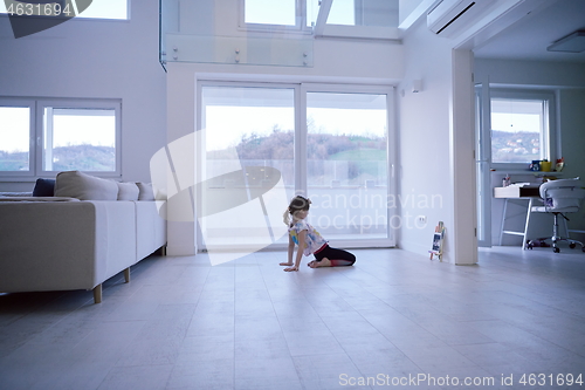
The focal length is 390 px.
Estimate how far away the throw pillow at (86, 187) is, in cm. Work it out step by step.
Opposite edges: (55, 182), (118, 191)
True size ≈ 37.8 cm
Size in the image = √((118 - 55)² + (191 - 182)²) = 64 px
Distance = focal length · true size / size in the image = 390 · 37.8 / 64 = 230.3 cm
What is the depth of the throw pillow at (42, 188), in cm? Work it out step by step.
Opposite edges: (33, 187), (54, 187)
True size ≈ 12.8 cm
Size in the image = 54 - 33 = 21 px
Distance = focal length · true size / size in the image = 390 · 12.8 / 21 = 237.7 cm
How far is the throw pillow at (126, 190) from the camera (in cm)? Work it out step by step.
Opposite edges: (118, 191), (139, 191)
True size ≈ 16.2 cm
Size in the image = 139 - 118 = 21 px
Distance = focal length · true size / size in the image = 390 · 16.2 / 21 = 300.9 cm
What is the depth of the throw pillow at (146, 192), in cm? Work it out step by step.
Opposite edges: (137, 198), (155, 198)
True size ≈ 15.9 cm
Size in the image = 155 - 137 = 18 px
Distance = focal length · true size / size in the image = 390 · 15.9 / 18 = 344.5 cm
